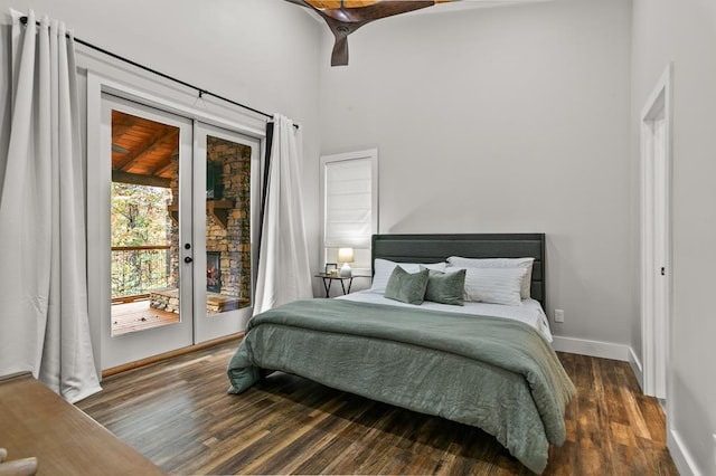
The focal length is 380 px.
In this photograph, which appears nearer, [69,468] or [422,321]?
[69,468]

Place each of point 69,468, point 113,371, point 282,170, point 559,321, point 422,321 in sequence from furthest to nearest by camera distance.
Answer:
point 282,170
point 559,321
point 113,371
point 422,321
point 69,468

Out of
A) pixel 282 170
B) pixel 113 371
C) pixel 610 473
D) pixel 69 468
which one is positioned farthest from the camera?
pixel 282 170

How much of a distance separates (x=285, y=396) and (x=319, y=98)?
153 inches

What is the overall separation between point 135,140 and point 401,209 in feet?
9.00

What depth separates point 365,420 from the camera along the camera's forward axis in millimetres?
2328

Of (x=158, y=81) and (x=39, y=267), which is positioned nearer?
(x=39, y=267)

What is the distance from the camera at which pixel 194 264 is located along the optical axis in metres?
3.72

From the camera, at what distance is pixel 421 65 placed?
172 inches

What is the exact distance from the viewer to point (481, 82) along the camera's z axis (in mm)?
4023

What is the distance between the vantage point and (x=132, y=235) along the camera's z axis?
10.8ft

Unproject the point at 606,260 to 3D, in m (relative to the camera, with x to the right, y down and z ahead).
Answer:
(2.26, 0.21, 3.46)

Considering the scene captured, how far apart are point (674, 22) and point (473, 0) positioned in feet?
7.64

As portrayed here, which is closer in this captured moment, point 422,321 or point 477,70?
point 422,321

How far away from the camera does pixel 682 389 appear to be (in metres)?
1.81

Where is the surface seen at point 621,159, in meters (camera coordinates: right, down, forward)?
(2.35, -0.70, 3.39)

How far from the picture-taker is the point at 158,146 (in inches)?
137

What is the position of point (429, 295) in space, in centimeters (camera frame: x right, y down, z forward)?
(62, 50, 332)

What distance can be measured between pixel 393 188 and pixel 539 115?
1.69m

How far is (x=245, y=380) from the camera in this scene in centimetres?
272

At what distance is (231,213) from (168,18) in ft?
6.15

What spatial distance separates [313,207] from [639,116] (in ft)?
11.6

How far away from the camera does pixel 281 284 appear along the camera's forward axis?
14.2ft
